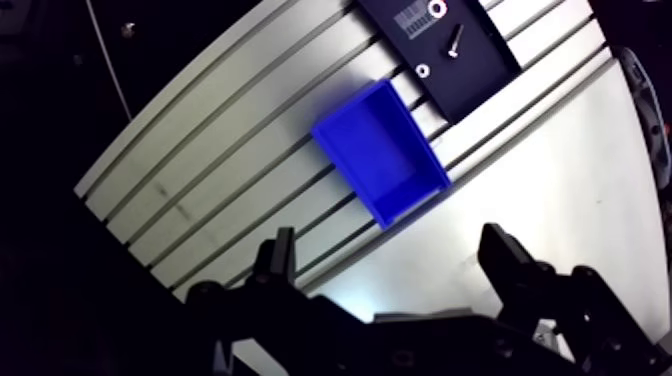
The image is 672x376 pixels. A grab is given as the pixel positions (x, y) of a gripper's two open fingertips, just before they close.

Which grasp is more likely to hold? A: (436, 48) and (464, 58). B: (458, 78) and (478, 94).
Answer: A

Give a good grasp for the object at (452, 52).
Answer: [[443, 34], [467, 47]]

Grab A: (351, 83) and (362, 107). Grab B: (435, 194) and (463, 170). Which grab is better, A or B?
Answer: A

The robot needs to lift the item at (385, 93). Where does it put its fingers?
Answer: [[399, 145], [429, 121]]

